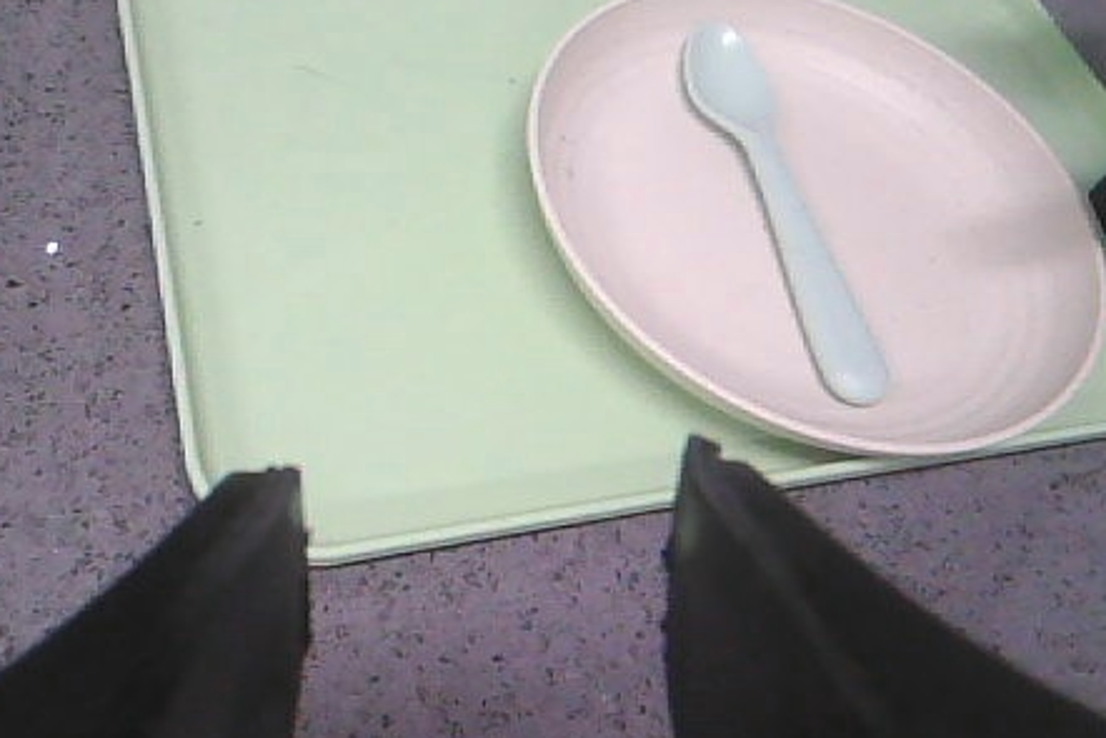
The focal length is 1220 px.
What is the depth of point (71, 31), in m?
0.413
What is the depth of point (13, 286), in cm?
34.8
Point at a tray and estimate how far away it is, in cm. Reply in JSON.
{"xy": [381, 326], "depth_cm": 36.6}
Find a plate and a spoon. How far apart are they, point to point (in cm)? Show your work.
Plate: pixel (962, 231), depth ≈ 43.7 cm
Spoon: pixel (726, 81), depth ≈ 44.8 cm
Difference in the image plane ≈ 9.8 cm
Depth difference = 44.8 - 43.7 = 1.1 cm
Distance = √(difference in the image plane² + depth difference²) = √(9.8² + 1.1²) = 9.9 cm
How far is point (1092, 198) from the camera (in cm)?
41.5
